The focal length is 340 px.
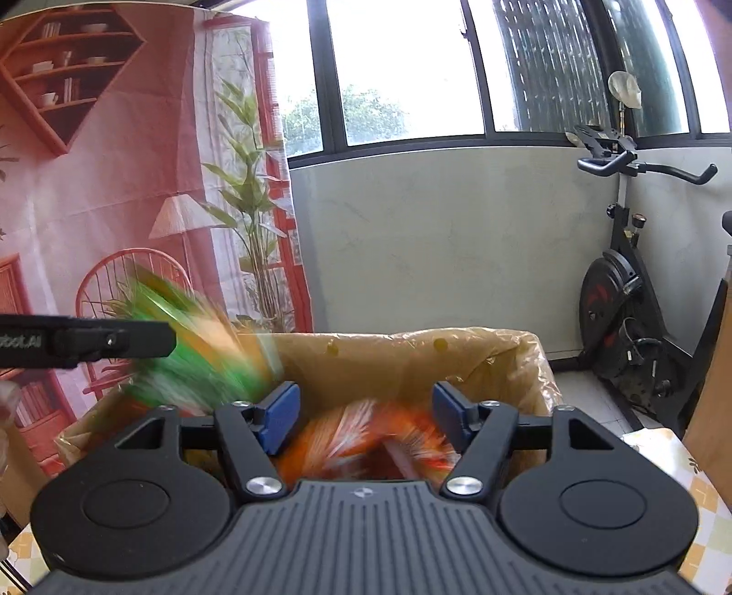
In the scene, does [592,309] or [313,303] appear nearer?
[592,309]

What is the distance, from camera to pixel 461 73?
1.389m

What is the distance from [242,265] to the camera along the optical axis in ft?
4.025

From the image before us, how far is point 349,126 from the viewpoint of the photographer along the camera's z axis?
5.044ft

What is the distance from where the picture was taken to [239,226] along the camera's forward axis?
1192 millimetres

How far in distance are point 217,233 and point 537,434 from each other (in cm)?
121.7

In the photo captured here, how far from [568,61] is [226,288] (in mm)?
2079

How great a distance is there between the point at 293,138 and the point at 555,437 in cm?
178.1

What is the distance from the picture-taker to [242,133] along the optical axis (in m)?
1.142

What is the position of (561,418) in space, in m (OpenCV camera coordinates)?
(0.052, 0.030, 0.075)

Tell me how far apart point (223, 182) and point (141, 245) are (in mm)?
382

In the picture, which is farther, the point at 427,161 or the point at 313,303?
the point at 313,303

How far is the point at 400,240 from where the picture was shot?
1526 mm

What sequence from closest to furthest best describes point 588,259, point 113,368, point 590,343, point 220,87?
point 113,368 → point 220,87 → point 590,343 → point 588,259

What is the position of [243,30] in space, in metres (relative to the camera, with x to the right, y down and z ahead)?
(-0.503, -1.141, 1.030)

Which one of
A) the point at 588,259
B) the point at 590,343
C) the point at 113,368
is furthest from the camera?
the point at 588,259

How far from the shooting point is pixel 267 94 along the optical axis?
3.924 feet

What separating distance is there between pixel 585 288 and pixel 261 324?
56.22 inches

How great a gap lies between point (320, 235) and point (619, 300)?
4.315ft

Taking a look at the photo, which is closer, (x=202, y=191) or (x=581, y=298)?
(x=202, y=191)

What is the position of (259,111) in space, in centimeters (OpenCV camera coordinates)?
(-41.7, -77.2, 118.4)

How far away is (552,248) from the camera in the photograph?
1423mm

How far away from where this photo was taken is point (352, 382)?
274mm
